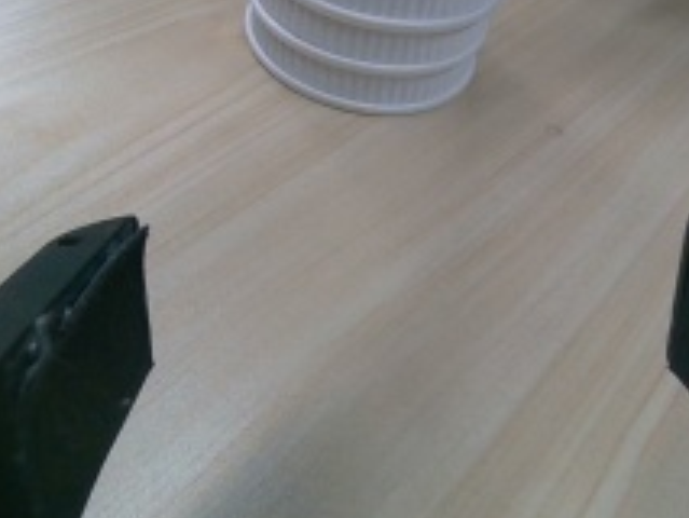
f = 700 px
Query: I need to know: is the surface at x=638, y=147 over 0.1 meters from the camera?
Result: yes
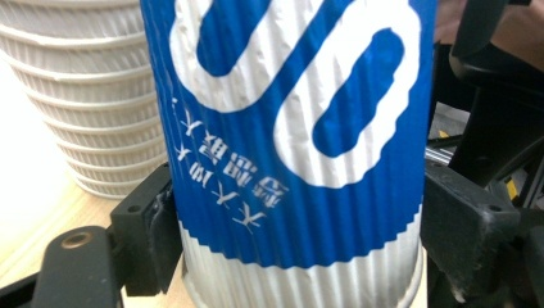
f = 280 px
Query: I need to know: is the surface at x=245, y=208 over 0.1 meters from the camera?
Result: no
